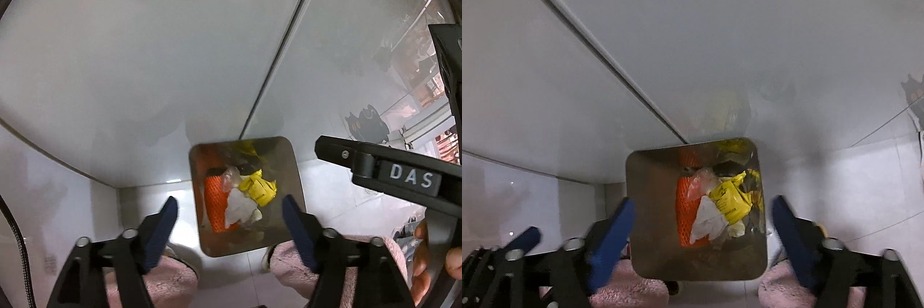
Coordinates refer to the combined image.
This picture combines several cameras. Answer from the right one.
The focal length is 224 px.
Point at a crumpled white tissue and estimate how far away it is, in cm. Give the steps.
Position in the image: (709, 221)
Opposite edges: (695, 218), (726, 229)
Apparent size = √((726 − 695)² + (229 − 218)²) = 33 px
True size ≈ 6.1 cm
Distance = focal length × true size ÷ apparent size = 224 × 6.1 ÷ 33 = 41.4 cm
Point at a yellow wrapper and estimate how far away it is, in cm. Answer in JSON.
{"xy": [731, 199], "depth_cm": 37.8}
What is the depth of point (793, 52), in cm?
13.4
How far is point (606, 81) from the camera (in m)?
0.151
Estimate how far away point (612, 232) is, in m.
0.087
